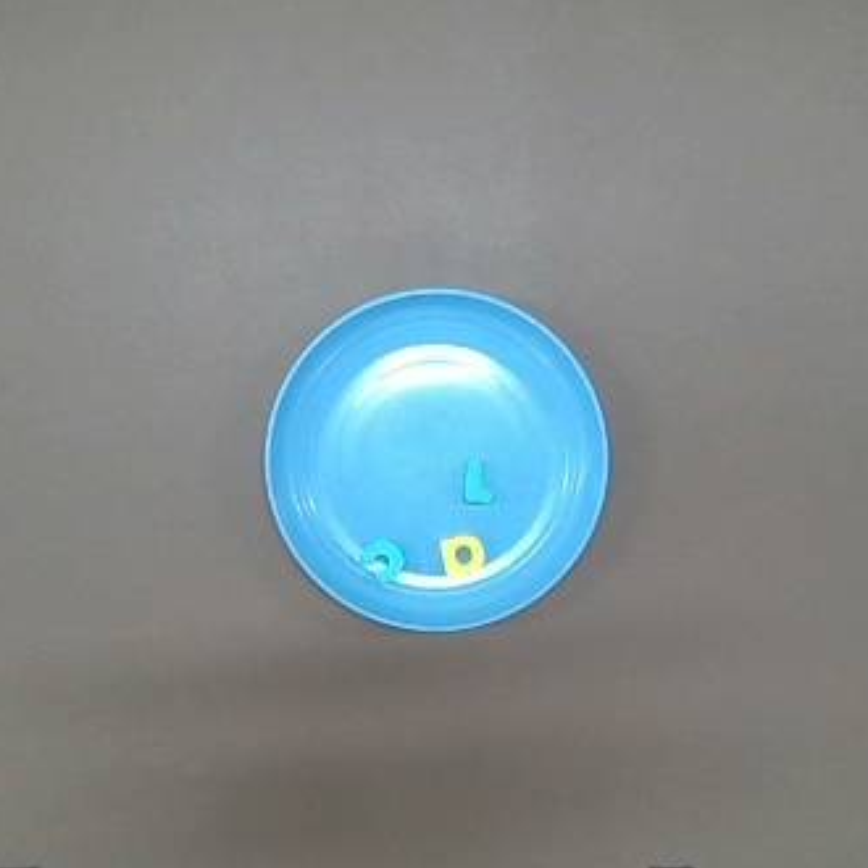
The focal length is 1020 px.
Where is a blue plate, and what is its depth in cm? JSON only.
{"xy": [437, 443], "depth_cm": 60.1}
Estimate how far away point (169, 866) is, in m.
0.622
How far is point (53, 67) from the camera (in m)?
0.576
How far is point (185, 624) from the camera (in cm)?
60.9
